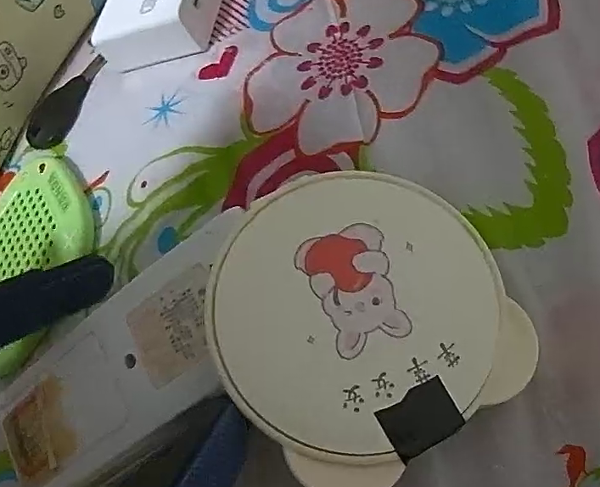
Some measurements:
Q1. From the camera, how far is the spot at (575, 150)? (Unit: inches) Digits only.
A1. 5.3

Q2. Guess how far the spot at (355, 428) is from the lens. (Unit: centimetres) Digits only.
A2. 11.1

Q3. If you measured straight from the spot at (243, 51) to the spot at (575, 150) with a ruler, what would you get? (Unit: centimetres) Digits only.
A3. 12.7

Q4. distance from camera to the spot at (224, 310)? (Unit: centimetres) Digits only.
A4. 12.4

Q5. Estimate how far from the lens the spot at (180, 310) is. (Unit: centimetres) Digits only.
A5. 14.4

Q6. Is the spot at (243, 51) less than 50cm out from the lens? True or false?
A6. true

